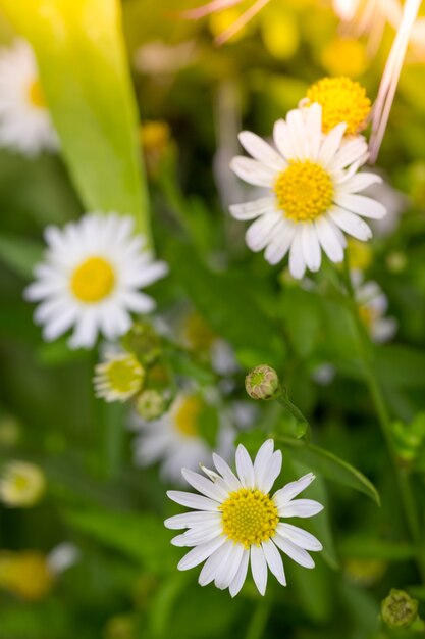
> How about the yellow pollen disc at pixel [340, 103], does it exceed 0.03 meters across?
No.
> How wide does the long green leaf at pixel [330, 467] measure?
Side to side, the width of the long green leaf at pixel [330, 467] is about 0.004 meters.
> Measure how far the long green leaf at pixel [330, 467] and the yellow pollen disc at pixel [340, 103] are from each other.
As the crow flies, the long green leaf at pixel [330, 467] to the yellow pollen disc at pixel [340, 103] is 0.066 meters.
